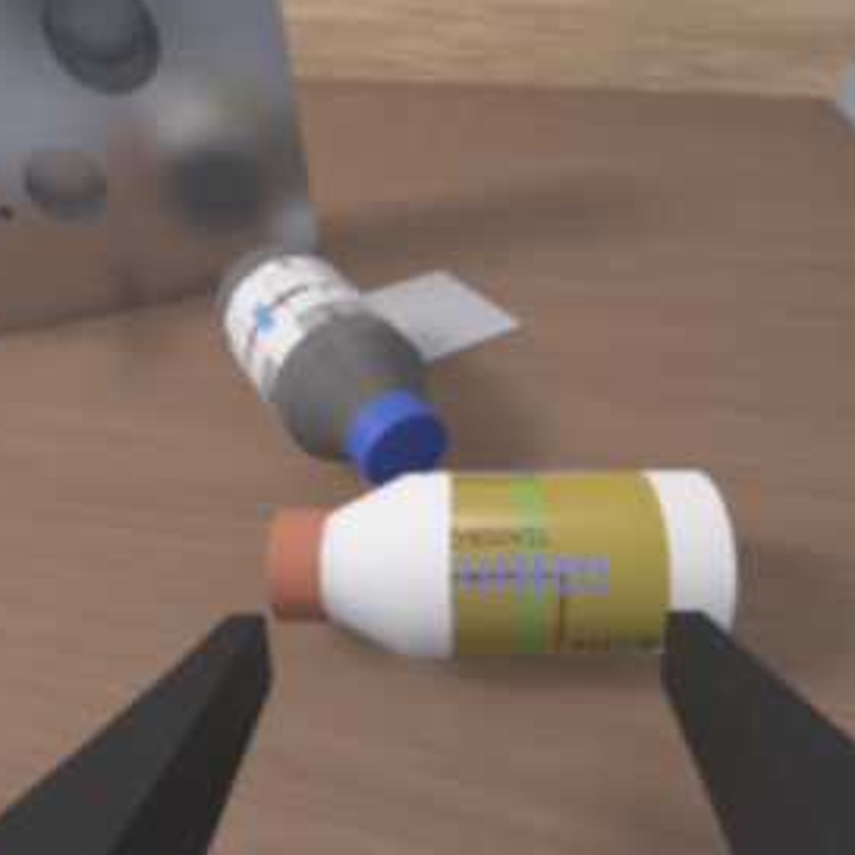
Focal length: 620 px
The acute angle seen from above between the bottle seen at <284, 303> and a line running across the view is 60 deg.
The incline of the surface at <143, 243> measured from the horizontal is 90 deg.
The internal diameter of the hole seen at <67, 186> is 32 mm.
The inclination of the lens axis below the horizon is 40 deg.
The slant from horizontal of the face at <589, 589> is 54 deg.
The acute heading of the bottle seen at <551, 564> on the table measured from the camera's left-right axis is 2 deg.
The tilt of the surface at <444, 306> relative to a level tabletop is 0 deg.
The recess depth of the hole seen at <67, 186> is 23 mm.
